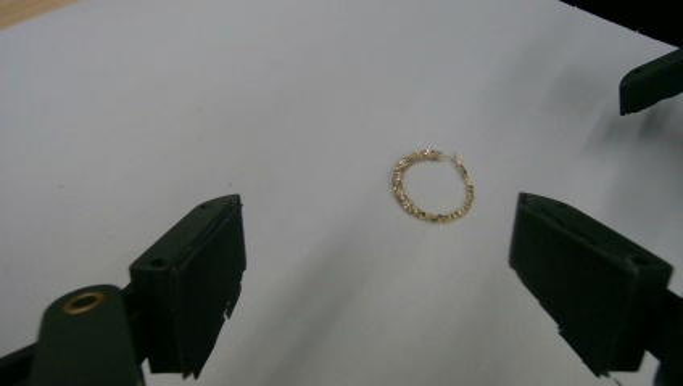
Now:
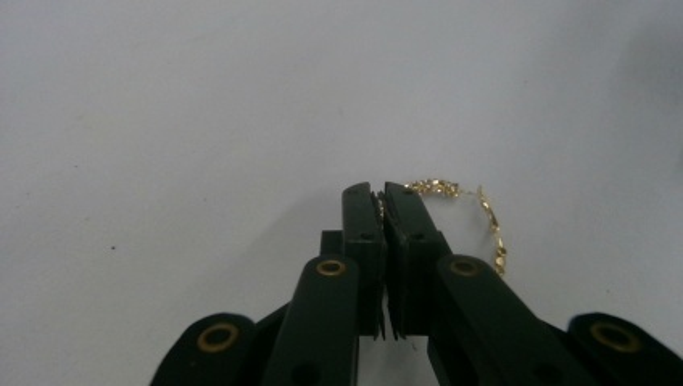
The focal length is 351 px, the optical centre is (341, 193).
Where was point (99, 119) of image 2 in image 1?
[209, 110]
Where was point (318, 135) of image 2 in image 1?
[353, 125]
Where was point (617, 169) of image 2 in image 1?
[543, 153]
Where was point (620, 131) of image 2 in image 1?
[546, 131]
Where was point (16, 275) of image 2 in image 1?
[170, 197]
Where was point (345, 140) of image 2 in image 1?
[370, 129]
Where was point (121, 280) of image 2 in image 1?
hidden
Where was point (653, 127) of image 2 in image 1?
[567, 130]
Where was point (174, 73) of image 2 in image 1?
[256, 83]
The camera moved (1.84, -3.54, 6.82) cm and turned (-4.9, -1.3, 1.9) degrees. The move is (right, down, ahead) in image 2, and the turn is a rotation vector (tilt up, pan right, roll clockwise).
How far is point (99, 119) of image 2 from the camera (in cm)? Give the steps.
In image 1: (209, 110)
Lens distortion: small
With the camera's turn undone = (209, 110) rotated by (4.9, 1.3, -1.9) degrees = (212, 83)
Parallax in x = 212 − 99 = 113 px
Pixels from centre = 212 − 341 = -129 px
Depth = (focal length × move right − pixels from centre × move ahead) / parallax = (351 × 1.84 − (-129) × 6.82) / 113 = (645.84 − (-879.78)) / 113 = 1525.62 / 113 = 13.5 cm
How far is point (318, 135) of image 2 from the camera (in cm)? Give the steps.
In image 1: (353, 125)
Lens distortion: small
With the camera's turn undone = (353, 125) rotated by (4.9, 1.3, -1.9) degrees = (358, 93)
Parallax in y = 93 − 135 = -42 px
Pixels from centre = 93 − 193 = -100 px
Depth = (focal length × move down − pixels from centre × move ahead) / parallax = (351 × (-3.54) − (-100) × 6.82) / (-42) = (-1242.54 − (-682)) / (-42) = -560.54 / (-42) = 13.3 cm
